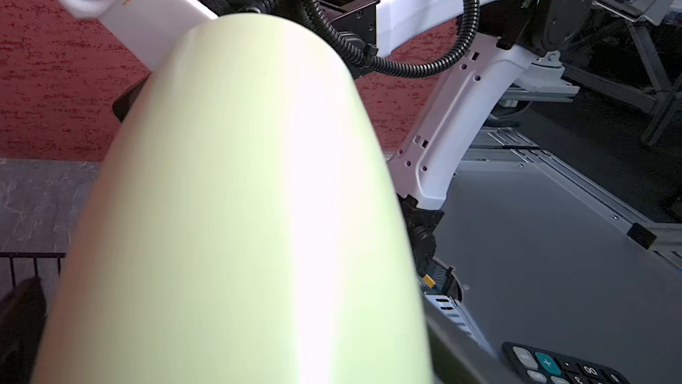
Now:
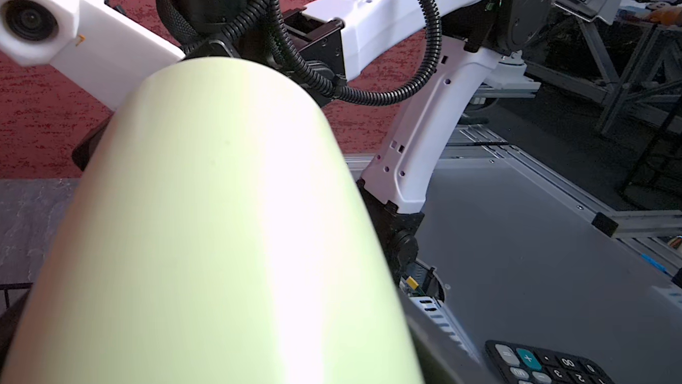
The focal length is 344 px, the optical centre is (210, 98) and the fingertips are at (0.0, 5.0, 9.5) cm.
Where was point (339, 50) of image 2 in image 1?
[373, 25]
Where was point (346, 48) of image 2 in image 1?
[379, 24]
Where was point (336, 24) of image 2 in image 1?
out of view
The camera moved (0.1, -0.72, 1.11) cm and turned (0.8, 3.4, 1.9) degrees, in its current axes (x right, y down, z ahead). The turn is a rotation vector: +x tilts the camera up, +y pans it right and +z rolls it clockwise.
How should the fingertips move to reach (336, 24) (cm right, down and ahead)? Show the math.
Match in image 1: out of view, so can't triangulate
Estimated depth: about 26.7 cm
Right of the camera: about 9.8 cm
Down from the camera: about -5.4 cm
Offset = (right, down, depth) - fingertips = (9.8, -5.4, 26.7) - (0.0, 5.0, 9.5) = (9.8, -10.4, 17.2) cm
Would closing now pinch that exact spot? no
